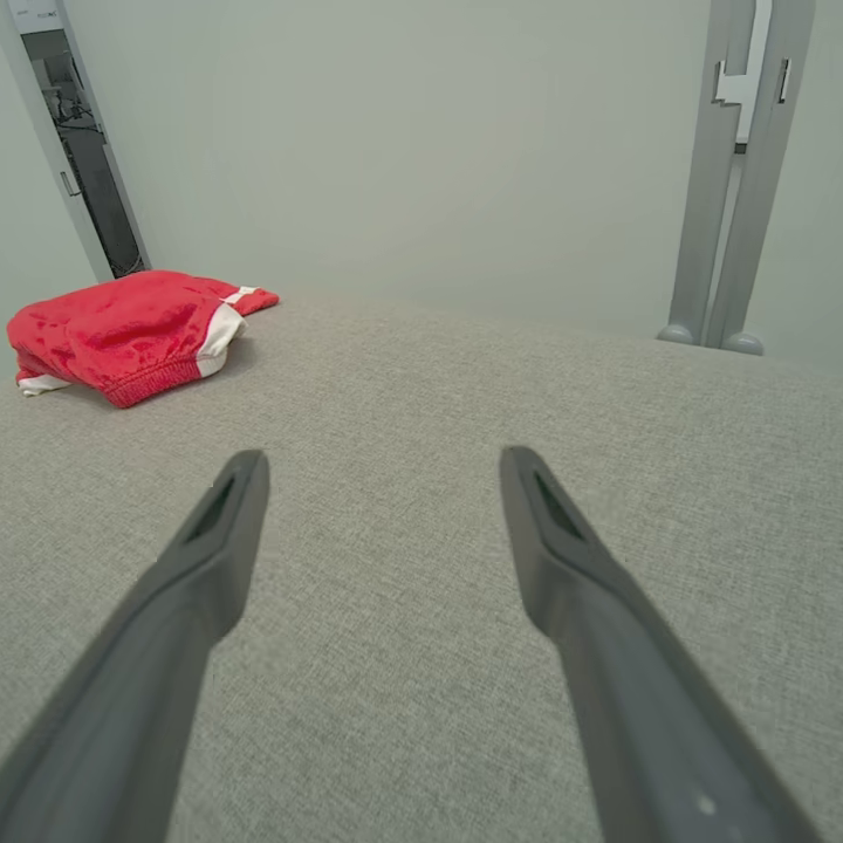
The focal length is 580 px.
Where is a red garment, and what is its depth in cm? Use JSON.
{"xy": [131, 335], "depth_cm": 40.8}
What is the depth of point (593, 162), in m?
0.62
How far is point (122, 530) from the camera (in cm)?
28.7
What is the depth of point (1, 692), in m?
0.23
